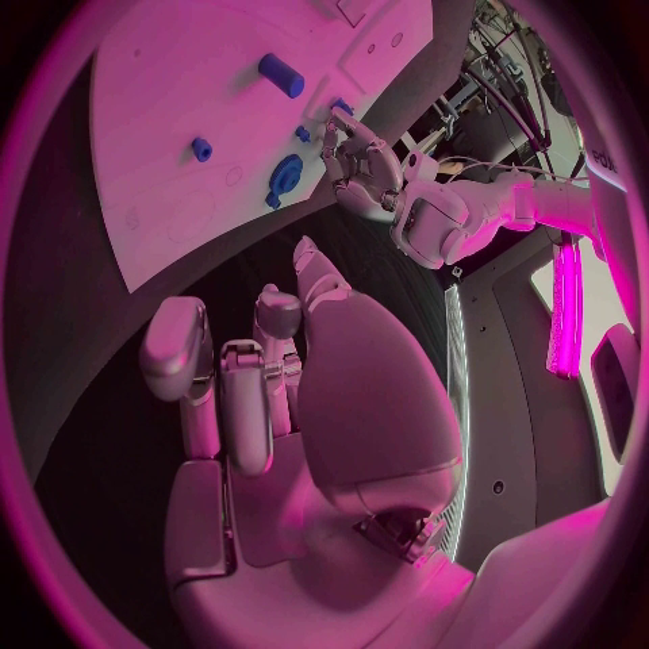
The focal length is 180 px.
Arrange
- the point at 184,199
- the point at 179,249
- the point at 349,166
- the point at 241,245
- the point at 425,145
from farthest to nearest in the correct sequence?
the point at 425,145
the point at 241,245
the point at 349,166
the point at 179,249
the point at 184,199

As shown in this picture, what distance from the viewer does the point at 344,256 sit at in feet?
3.610

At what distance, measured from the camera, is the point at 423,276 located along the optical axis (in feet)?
6.645

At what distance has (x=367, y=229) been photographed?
143.5 centimetres

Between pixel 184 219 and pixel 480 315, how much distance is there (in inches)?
110.31

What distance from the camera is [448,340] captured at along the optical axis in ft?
6.282

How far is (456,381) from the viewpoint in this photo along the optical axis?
4.972 feet

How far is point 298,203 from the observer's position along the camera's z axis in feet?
1.312

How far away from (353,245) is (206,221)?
114.0 cm

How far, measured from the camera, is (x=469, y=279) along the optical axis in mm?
2374

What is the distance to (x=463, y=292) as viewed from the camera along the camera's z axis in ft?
7.681

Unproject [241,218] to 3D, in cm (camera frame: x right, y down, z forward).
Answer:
(-12.3, -13.3, 25.5)

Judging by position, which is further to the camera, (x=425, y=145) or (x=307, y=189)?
(x=425, y=145)

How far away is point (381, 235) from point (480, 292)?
185.1 centimetres

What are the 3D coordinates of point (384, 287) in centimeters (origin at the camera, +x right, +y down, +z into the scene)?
(48.2, -21.6, 129.2)

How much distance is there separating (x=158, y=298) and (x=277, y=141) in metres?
0.244

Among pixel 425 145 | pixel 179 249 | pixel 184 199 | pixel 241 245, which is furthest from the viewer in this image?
pixel 425 145

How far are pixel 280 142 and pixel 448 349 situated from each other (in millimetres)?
2282

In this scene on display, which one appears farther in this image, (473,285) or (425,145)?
(473,285)

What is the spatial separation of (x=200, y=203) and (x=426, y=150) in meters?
1.711

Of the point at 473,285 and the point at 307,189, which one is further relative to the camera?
the point at 473,285

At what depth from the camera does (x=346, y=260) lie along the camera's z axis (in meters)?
1.108

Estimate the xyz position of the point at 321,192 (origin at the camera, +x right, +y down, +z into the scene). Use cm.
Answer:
(0.4, -29.0, 45.5)
